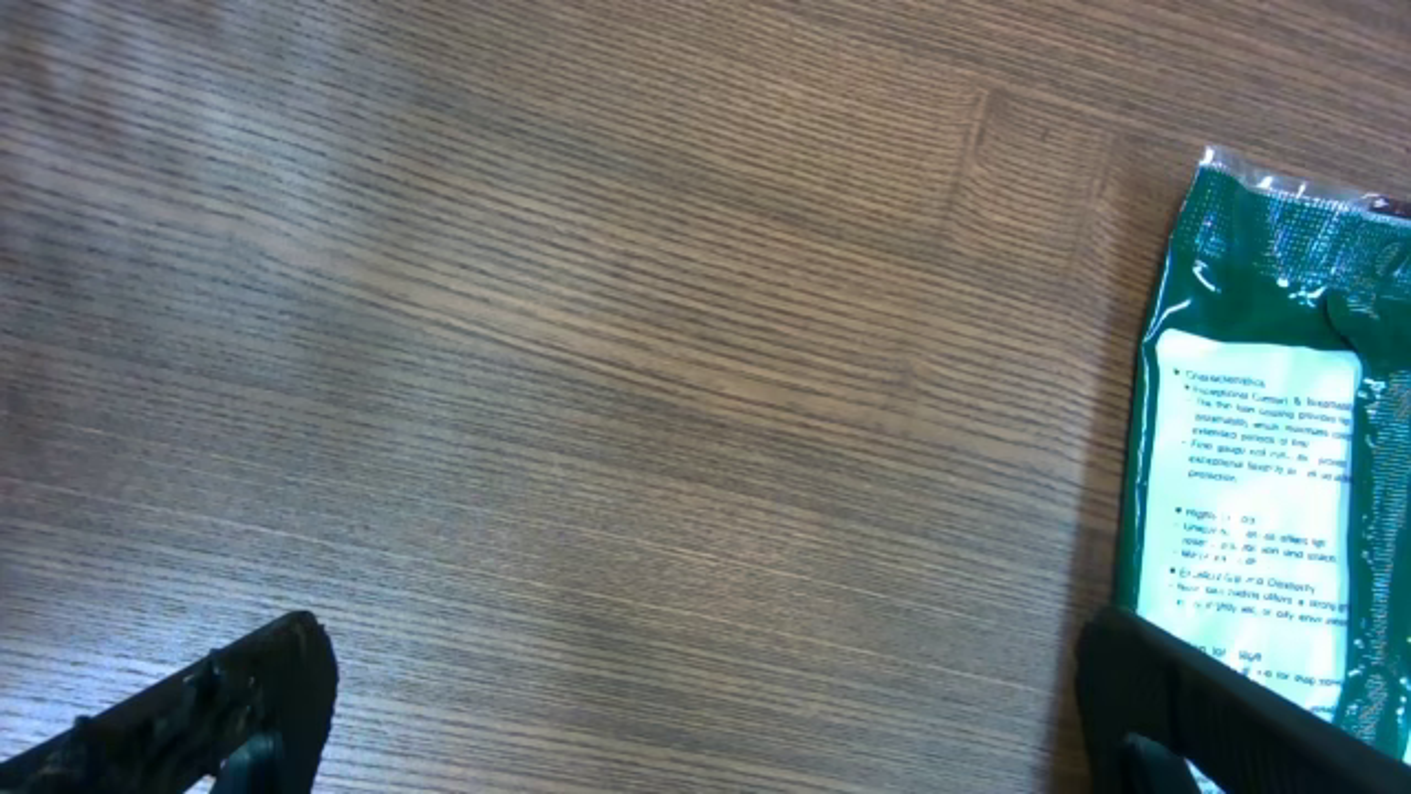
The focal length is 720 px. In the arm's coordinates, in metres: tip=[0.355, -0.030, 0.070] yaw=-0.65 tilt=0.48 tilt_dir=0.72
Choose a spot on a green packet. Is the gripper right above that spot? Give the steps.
Green packet: pixel (1277, 462)
Spot straight below the gripper: (669, 539)
Gap right in the picture ≈ 0.153 m
Gap up in the picture ≈ 0.021 m
Picture right, in the arm's axes = (cos(yaw), sin(yaw)) = (cos(-0.65), sin(-0.65)) = (0.796, -0.605)
Picture up, in the arm's axes = (-sin(yaw), cos(yaw)) = (0.605, 0.796)
Move = gap right · picture right + gap up · picture up = 0.153 · (0.796, -0.605) + 0.021 · (0.605, 0.796) = (0.134, -0.076) m
Target = tip + move = (0.355, -0.030) + (0.134, -0.076) = (0.489, -0.106) m
Distance to move = √(0.134² + (-0.076)²) = 0.154 m
Lined up (within 0.02 m)? 0.154 ≥ 0.02, so no
